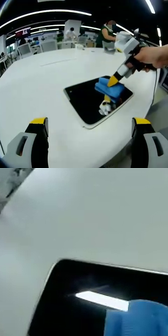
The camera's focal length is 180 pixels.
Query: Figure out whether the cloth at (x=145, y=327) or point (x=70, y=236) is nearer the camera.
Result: The closer one is the cloth at (x=145, y=327).
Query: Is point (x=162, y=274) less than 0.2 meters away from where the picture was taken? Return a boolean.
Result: True
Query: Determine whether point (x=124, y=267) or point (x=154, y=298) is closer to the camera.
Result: It looks like point (x=154, y=298) is nearer.
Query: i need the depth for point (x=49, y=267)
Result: That's 0.246 meters.
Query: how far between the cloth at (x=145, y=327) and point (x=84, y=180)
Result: It comes to 0.310 meters.
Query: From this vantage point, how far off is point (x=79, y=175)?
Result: Estimated at 0.367 meters.
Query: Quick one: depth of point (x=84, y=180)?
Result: Estimated at 0.338 meters.
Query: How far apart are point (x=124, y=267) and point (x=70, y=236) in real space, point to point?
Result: Looks like 0.111 meters.
